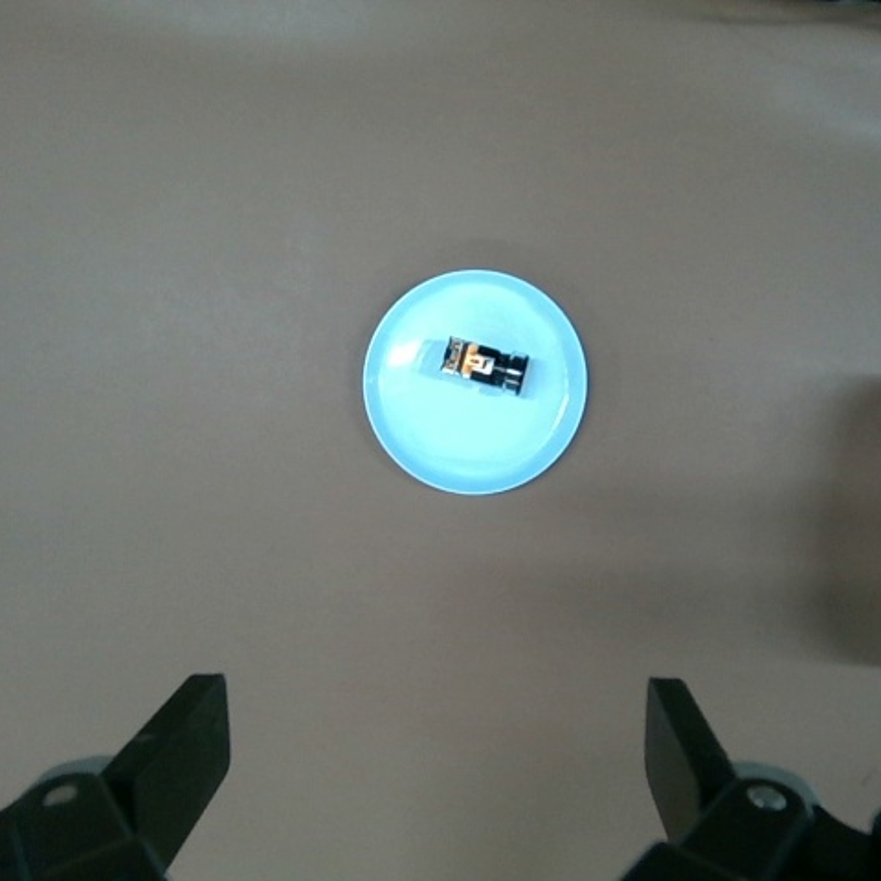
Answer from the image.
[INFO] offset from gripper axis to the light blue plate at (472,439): 0.2 cm to the right, 3.1 cm up
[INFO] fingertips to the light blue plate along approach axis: 44.6 cm
